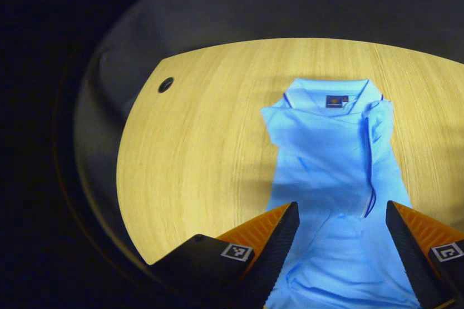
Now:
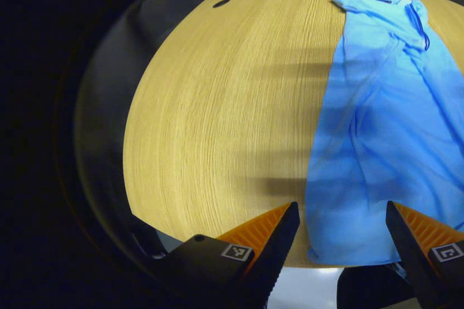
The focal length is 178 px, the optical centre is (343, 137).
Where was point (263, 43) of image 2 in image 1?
[197, 191]
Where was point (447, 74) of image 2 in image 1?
hidden
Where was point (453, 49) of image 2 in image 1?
[417, 177]
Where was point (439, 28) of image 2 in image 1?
[407, 137]
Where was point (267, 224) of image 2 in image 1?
on the gripper
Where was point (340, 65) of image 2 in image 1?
hidden
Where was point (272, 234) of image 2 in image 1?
on the gripper
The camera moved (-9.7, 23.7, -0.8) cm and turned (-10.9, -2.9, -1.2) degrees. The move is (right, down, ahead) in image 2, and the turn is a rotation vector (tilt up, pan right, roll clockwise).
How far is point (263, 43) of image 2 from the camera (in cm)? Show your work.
Same point in image 1: (197, 191)
Lens distortion: too large to triangulate
Estimated depth ≈ 24.2 cm
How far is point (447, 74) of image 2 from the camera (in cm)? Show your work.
Same point in image 1: hidden, so can't triangulate
Estimated depth ≈ 25.4 cm
